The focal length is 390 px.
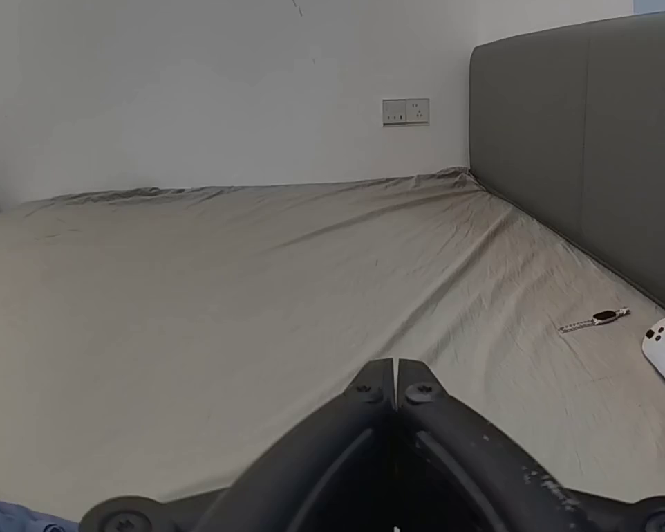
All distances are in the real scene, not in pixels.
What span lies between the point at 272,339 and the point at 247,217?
23.78 inches

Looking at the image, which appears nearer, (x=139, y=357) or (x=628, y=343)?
(x=628, y=343)

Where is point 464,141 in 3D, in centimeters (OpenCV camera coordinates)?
(50.9, -48.0, 140.9)

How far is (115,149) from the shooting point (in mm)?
1392

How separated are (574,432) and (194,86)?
148.3 centimetres

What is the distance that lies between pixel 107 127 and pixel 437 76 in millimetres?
1317

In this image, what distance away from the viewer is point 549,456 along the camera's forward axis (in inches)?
13.85

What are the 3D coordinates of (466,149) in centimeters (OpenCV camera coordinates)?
(52.5, -45.4, 142.6)

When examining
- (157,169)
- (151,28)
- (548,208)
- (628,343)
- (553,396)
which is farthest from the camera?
(157,169)

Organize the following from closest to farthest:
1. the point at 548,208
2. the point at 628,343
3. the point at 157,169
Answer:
the point at 628,343, the point at 548,208, the point at 157,169

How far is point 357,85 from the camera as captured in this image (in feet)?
4.32

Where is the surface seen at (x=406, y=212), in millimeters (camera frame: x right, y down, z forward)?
(210, -152, 1092)

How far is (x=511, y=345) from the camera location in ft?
1.74

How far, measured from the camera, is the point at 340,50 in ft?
4.13

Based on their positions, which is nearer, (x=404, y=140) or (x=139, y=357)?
(x=139, y=357)

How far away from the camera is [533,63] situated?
80.5cm

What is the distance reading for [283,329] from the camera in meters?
0.63

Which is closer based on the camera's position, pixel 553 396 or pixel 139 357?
pixel 553 396

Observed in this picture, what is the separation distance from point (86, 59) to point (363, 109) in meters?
1.14

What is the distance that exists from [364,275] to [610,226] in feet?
1.64

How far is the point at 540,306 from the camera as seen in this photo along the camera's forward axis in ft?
1.97

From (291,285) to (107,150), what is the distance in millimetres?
1149

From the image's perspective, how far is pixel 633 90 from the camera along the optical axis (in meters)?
0.48
